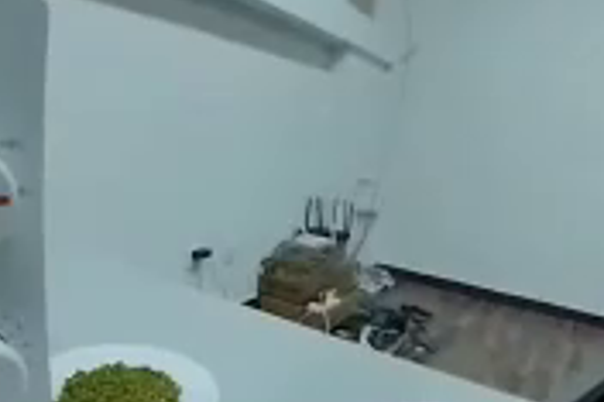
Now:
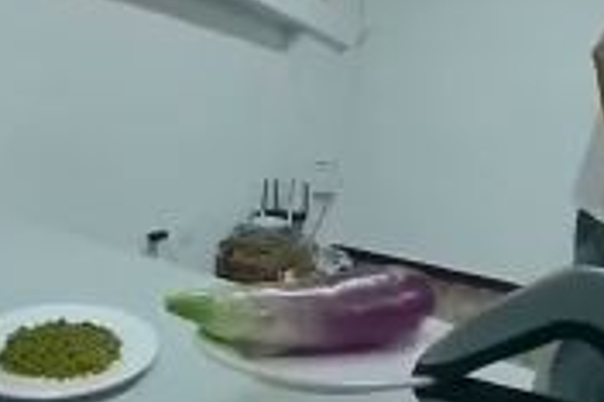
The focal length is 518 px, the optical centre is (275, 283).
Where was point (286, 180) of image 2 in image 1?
[329, 198]
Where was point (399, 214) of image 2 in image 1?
[443, 232]
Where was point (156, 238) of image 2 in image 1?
[199, 256]
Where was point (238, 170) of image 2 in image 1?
[281, 189]
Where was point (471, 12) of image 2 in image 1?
[517, 30]
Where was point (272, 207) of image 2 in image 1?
[315, 226]
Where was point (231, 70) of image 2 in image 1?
[276, 90]
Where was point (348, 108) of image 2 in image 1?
[392, 127]
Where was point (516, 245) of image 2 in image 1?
[561, 268]
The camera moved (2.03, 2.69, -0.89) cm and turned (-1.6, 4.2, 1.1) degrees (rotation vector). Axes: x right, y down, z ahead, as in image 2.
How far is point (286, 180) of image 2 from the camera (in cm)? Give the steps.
In image 1: (329, 198)
Lens distortion: small
Corrected for the turn = (329, 198) rotated by (1.6, -4.2, -1.1) degrees = (289, 183)
Disparity in x = 289 - 286 = 3 px, too small to triangulate
Depth by eye ~ 305.0 cm
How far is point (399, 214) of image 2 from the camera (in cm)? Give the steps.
In image 1: (443, 232)
Lens distortion: small
Corrected for the turn = (443, 232) rotated by (1.6, -4.2, -1.1) degrees = (401, 216)
Disparity in x = 401 - 399 = 2 px, too small to triangulate
Depth by eye ~ 336.9 cm
